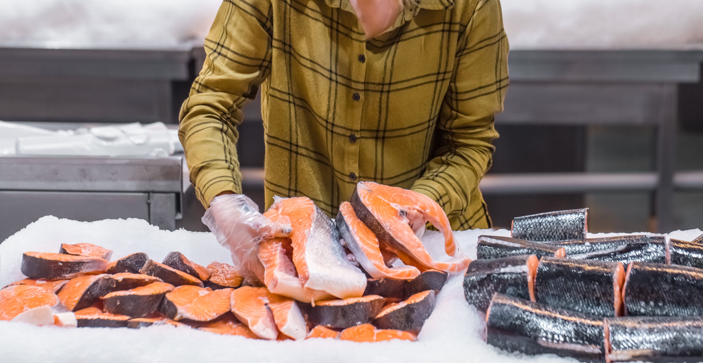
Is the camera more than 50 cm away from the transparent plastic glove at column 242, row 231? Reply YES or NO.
YES
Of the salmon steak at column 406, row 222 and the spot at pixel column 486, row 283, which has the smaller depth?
The spot at pixel column 486, row 283
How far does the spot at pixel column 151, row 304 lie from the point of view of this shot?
About 105.6 cm
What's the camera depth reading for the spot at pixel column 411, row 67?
About 153.8 cm
